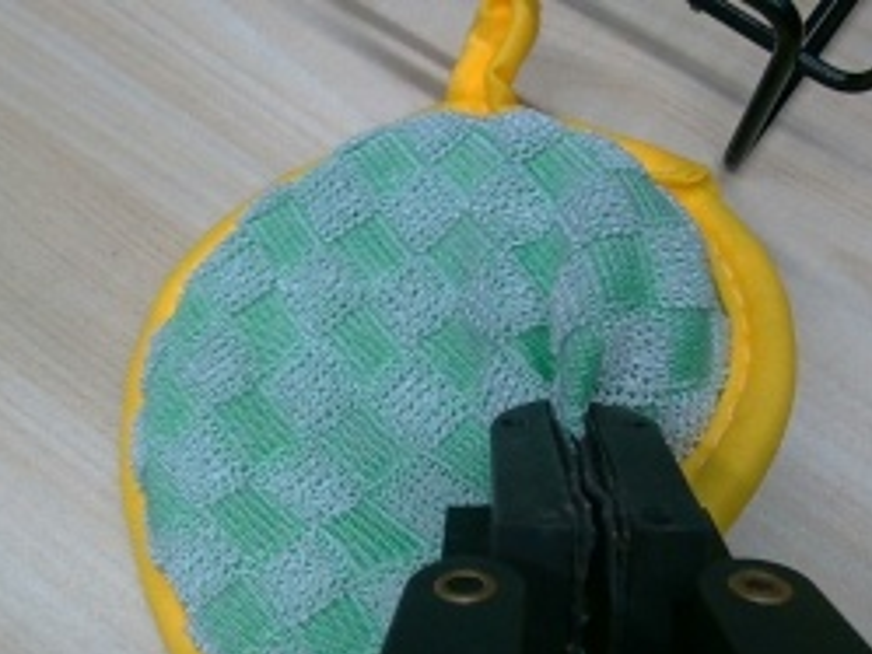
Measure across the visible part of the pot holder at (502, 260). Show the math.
True span ≈ 12.7 cm
Edge pixels: (161, 635), (709, 177)
Span in the image = √((709 - 161)² + (635 - 177)²) = 714 px
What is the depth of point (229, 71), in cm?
17.0
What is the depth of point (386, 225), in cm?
12.8
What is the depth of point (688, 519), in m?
0.077
